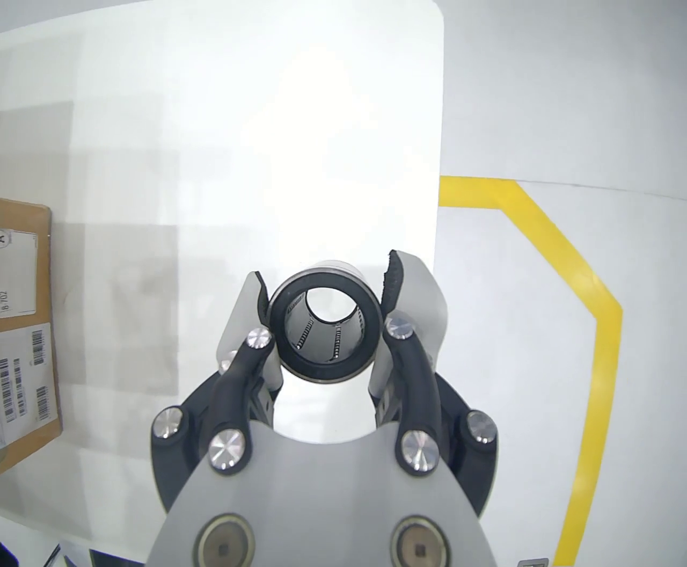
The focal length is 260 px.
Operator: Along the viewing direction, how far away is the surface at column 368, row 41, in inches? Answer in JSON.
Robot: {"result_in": 8.1}
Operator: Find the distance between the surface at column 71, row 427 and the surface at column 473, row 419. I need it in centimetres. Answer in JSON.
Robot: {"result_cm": 37.7}
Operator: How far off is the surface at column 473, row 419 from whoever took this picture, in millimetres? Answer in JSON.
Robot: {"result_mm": 69}
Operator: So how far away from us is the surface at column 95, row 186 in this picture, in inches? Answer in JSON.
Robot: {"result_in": 9.0}
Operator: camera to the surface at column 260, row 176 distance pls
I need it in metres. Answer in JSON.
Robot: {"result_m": 0.220}
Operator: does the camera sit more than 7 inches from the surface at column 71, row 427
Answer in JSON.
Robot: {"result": true}
